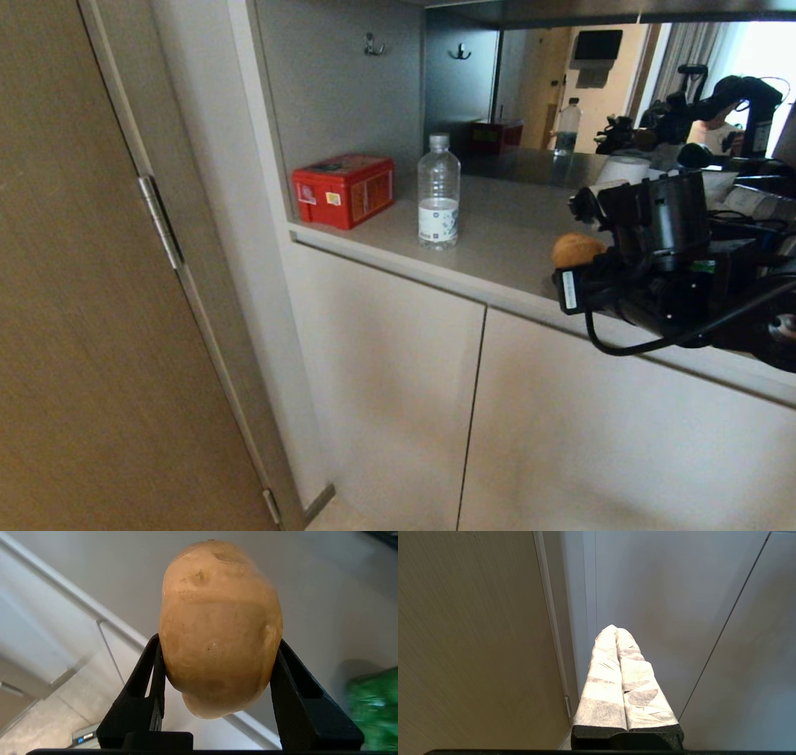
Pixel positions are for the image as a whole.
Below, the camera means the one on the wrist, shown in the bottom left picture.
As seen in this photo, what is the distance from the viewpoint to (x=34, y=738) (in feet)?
3.400

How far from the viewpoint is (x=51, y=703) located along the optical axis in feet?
3.560

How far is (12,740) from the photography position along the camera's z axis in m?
1.025

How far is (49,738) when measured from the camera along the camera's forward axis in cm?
105.4

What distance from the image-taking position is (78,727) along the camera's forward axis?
1.088 m
